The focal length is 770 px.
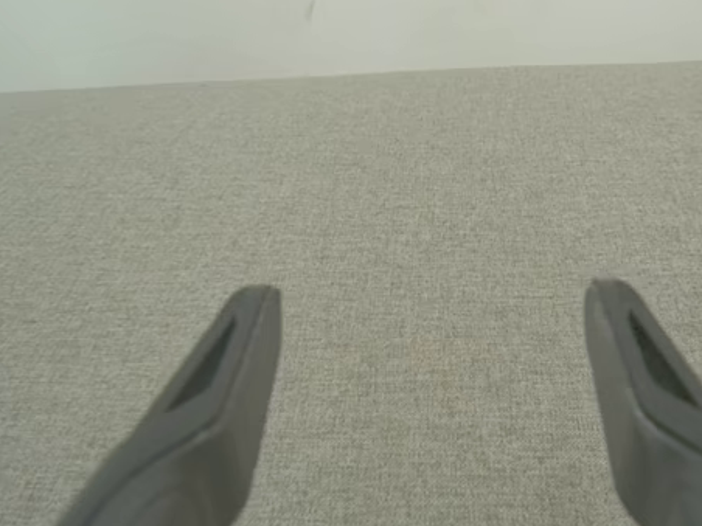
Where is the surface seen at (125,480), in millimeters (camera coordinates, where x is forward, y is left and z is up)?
(77, 22, -21)

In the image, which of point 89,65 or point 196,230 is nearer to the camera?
point 196,230

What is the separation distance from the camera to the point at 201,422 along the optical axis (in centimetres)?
8.4

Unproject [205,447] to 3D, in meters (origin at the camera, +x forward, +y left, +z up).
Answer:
(0.082, 0.015, -0.019)

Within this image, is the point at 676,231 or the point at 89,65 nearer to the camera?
the point at 676,231

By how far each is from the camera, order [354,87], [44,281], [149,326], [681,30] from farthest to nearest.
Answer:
[681,30] → [354,87] → [44,281] → [149,326]

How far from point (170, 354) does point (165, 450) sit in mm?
174

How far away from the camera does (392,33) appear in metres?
0.622

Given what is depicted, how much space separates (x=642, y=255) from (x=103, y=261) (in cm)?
19.8

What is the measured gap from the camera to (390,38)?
0.623 metres

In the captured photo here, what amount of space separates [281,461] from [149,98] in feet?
0.993

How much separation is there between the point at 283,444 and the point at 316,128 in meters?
0.204

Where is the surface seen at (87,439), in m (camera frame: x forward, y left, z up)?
(0.228, 0.074, -0.051)

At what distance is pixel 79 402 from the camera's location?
0.240 m

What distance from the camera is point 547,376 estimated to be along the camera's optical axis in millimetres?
220

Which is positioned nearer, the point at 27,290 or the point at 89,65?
the point at 27,290

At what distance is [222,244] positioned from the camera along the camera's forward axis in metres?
0.296

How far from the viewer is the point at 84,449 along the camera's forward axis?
0.225m

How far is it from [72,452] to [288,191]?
13.9cm

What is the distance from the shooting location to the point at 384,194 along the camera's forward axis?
31.2cm

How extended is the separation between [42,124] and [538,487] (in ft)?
1.127

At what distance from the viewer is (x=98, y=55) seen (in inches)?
26.43

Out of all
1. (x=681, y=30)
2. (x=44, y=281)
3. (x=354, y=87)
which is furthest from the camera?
(x=681, y=30)
